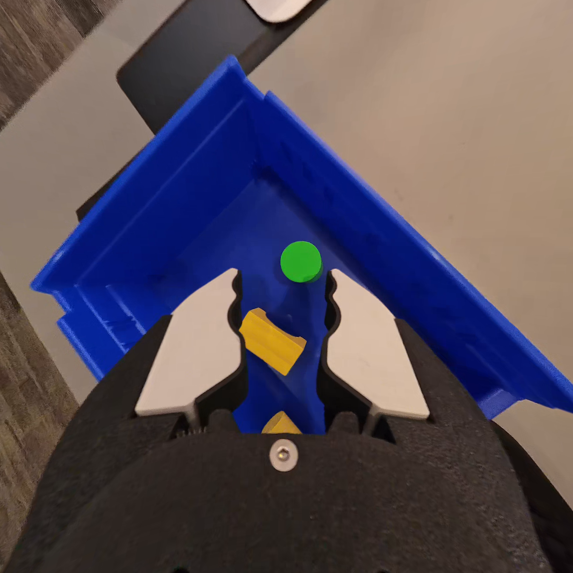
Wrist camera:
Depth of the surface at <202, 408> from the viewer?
The surface at <202, 408> sits about 6.4 centimeters away.

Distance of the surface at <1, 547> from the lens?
Approximately 127.8 centimeters.

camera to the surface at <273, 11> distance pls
24.3 centimeters, roughly.

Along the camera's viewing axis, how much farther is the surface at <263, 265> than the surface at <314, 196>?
Roughly 4.7 centimeters.

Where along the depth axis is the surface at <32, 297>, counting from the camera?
The surface at <32, 297> sits about 30.3 centimeters away.

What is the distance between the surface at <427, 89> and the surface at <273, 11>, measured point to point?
They're about 17.4 centimeters apart.

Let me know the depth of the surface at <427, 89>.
Somewhere near 22.2 centimeters.

